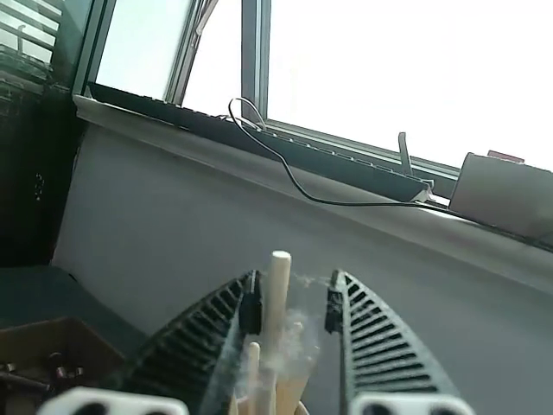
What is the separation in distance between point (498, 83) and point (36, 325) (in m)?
0.71

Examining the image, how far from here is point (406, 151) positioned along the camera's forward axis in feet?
2.18

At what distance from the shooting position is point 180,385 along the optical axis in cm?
8.0

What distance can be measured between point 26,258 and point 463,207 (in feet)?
2.01

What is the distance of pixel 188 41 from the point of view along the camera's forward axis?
0.70m

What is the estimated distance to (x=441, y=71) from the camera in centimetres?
66.9

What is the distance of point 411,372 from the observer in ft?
0.28

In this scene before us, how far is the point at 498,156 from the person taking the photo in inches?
13.18

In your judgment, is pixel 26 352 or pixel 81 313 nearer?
pixel 26 352

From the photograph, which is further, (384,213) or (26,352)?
(26,352)

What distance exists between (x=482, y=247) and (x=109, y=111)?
1.547ft

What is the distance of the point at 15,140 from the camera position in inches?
21.42

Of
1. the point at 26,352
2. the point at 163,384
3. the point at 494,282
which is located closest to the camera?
the point at 163,384

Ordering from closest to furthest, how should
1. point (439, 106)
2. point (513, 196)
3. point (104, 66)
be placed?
1. point (513, 196)
2. point (104, 66)
3. point (439, 106)

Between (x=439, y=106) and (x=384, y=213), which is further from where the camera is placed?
(x=439, y=106)

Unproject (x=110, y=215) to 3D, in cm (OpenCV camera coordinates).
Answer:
(-25.5, 1.1, 56.3)

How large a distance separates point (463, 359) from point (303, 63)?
636 millimetres

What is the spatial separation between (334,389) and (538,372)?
181 mm

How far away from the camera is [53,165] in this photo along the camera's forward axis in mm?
583

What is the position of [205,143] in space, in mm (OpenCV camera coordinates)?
(-91, -72, 435)

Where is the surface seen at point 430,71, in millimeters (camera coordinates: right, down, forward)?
(250, -237, 678)

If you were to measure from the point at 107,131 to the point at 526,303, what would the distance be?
1.815ft

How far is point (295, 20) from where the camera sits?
0.77 meters
